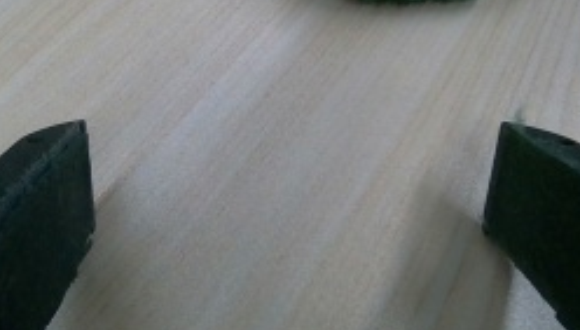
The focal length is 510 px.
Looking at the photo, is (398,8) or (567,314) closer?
(567,314)

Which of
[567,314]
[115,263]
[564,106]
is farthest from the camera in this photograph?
[564,106]

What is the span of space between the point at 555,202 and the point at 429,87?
5.0cm

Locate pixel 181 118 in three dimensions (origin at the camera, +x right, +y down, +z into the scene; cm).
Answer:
(-2.5, -1.1, 11.3)

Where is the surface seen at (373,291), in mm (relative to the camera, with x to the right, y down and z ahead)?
(16, 24, 102)

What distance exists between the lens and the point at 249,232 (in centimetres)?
10.4

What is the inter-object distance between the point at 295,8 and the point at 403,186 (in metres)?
0.052

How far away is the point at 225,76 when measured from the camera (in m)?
0.118

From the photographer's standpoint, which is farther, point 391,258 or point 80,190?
point 391,258

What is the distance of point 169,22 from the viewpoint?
0.123 metres

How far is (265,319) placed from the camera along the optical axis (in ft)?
0.323

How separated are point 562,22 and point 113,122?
0.114 meters

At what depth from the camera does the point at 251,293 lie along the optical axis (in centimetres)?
10.0

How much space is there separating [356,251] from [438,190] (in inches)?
0.89

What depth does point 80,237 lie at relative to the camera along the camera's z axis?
8.4 cm

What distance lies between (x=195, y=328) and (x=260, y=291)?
0.014 m

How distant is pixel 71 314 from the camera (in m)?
0.095

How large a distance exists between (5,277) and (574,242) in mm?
76

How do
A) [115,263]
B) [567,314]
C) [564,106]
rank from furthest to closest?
[564,106], [115,263], [567,314]

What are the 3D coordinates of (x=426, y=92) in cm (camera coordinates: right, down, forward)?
(3.2, -1.7, 12.1)

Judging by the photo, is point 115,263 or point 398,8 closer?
point 115,263

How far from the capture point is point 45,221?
0.071 metres

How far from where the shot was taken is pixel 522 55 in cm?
12.7
